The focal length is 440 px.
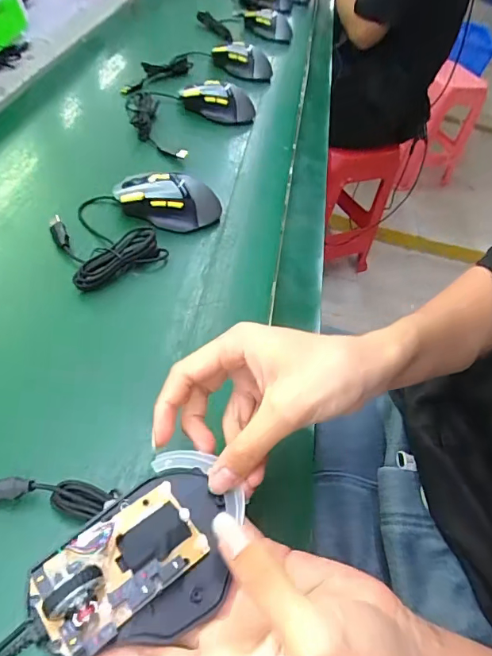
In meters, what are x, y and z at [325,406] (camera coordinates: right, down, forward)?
(0.045, 0.044, 0.247)

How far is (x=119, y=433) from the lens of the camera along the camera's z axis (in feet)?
1.707

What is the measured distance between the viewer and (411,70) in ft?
3.820

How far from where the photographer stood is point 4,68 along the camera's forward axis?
2.034 feet

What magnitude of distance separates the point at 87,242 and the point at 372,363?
0.329 m

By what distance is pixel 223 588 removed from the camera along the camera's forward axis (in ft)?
0.747

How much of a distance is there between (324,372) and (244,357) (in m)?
0.048

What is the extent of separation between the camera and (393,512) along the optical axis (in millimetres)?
370

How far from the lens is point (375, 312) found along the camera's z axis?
1467 millimetres

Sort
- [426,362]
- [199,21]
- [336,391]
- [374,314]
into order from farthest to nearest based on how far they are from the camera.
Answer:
[374,314] → [199,21] → [426,362] → [336,391]

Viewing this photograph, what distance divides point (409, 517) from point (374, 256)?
1.377 m

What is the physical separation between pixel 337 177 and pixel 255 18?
466 millimetres

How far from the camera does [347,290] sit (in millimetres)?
1500

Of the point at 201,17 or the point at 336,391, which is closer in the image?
the point at 336,391

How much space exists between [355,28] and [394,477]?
113.7 centimetres

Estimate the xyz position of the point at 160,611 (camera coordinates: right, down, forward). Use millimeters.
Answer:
(-42, 140, 218)

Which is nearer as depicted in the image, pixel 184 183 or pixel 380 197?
pixel 184 183

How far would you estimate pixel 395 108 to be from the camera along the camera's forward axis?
118.9cm

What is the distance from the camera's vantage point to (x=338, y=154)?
1225 millimetres

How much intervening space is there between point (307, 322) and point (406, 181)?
123.1cm

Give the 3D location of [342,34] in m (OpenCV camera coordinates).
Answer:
(0.247, -0.750, 1.126)

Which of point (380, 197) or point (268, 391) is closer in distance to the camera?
point (268, 391)

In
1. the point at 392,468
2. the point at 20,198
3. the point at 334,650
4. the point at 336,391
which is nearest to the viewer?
the point at 334,650
